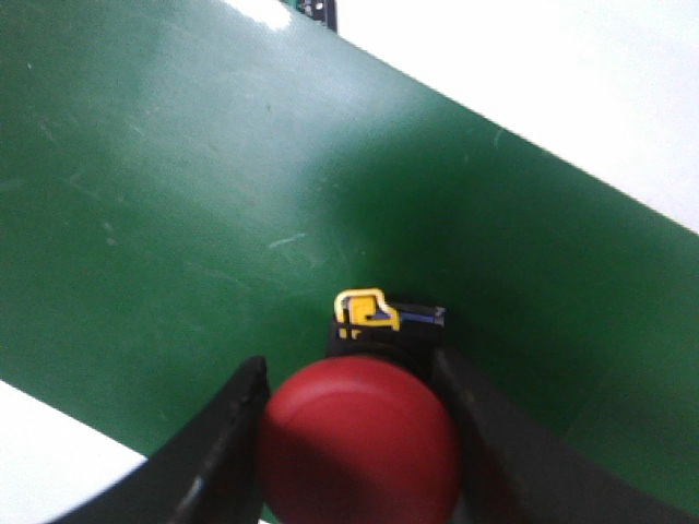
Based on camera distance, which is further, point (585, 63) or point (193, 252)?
point (585, 63)

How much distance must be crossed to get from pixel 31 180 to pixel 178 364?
2.89 inches

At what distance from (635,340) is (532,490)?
0.118 metres

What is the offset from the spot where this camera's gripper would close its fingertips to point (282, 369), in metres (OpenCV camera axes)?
(-0.024, 0.007, 0.056)

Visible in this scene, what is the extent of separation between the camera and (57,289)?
0.173m

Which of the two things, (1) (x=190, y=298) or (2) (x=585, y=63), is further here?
(2) (x=585, y=63)

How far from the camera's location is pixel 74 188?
168mm

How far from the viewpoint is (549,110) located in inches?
8.72

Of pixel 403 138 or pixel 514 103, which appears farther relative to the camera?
pixel 514 103

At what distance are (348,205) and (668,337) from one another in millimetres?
105

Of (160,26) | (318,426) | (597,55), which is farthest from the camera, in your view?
(597,55)

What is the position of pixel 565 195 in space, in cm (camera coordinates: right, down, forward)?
(6.3, -1.6, 15.9)

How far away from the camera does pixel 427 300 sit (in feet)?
0.547

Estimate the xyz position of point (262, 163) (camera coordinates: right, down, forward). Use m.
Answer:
(-0.028, -0.027, 0.164)

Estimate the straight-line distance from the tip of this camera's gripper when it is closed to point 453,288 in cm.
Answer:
6.0

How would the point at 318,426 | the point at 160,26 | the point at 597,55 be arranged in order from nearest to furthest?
the point at 318,426 < the point at 160,26 < the point at 597,55

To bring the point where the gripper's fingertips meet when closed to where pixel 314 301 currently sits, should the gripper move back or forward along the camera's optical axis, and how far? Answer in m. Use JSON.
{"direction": "forward", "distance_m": 0.052}

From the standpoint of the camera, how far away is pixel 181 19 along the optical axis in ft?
0.521

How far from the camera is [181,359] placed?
17.5 cm

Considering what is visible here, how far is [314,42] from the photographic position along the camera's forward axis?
15.7 cm

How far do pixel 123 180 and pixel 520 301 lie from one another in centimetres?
12.8

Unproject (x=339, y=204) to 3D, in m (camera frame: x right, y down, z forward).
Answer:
(-0.004, -0.014, 0.164)

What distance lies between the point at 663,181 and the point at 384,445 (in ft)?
0.636

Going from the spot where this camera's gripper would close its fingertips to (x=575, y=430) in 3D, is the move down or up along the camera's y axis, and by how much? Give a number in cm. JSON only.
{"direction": "down", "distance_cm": 2.5}

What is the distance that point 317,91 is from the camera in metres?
0.160

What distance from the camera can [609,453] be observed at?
170mm

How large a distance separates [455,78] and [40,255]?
0.166 meters
